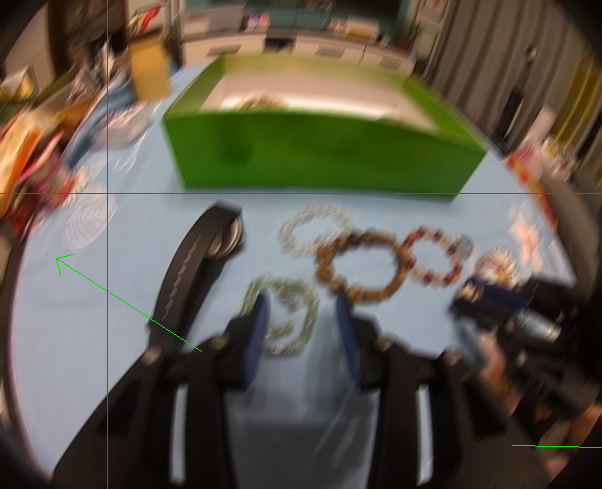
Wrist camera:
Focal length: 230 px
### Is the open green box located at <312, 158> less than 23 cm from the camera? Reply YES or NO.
YES

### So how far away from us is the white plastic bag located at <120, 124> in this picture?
19.0 cm

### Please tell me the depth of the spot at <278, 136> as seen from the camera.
14.5 cm

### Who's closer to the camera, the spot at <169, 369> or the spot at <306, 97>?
the spot at <169, 369>

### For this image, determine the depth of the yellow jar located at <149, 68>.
23.0 cm

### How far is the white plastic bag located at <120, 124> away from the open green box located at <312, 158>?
24.0 cm

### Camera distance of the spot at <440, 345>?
13.0 cm

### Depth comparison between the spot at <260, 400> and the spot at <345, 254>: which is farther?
the spot at <345, 254>

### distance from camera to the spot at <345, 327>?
9.3 cm

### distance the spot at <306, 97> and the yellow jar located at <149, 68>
26.6 cm

